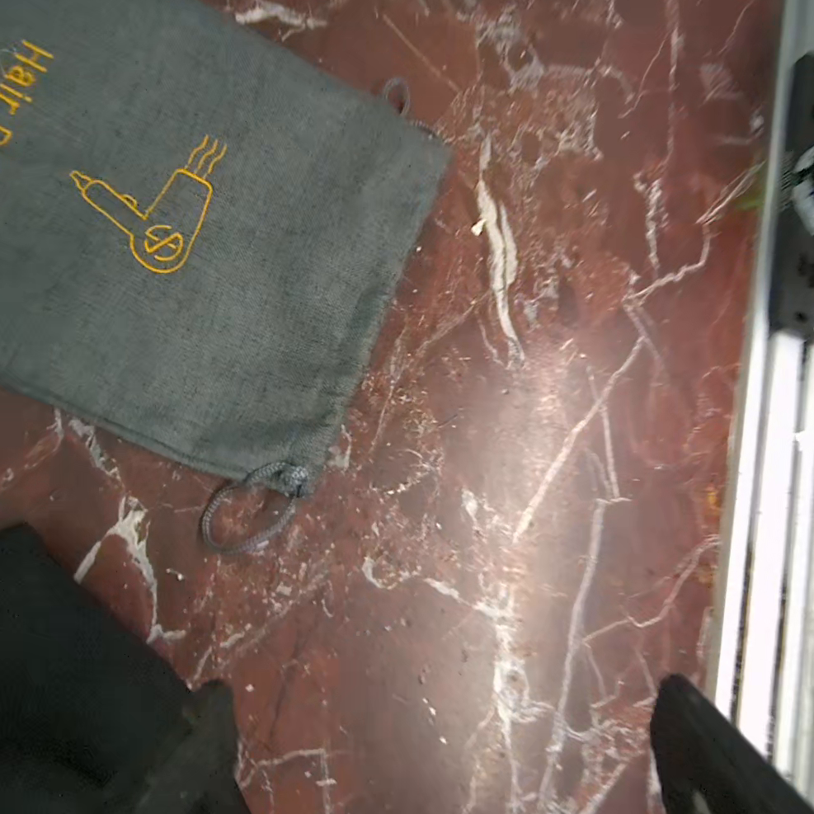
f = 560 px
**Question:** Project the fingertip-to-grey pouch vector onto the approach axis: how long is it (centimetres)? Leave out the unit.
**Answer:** 21.9

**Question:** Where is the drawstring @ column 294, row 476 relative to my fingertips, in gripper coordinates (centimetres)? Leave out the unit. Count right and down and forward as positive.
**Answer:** [-7.0, 6.6, 15.3]

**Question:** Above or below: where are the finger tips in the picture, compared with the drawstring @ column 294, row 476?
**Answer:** below

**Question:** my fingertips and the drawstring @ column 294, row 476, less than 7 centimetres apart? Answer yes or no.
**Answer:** no

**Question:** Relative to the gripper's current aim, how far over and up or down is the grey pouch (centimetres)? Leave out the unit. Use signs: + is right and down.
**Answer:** [-16.8, -4.1]

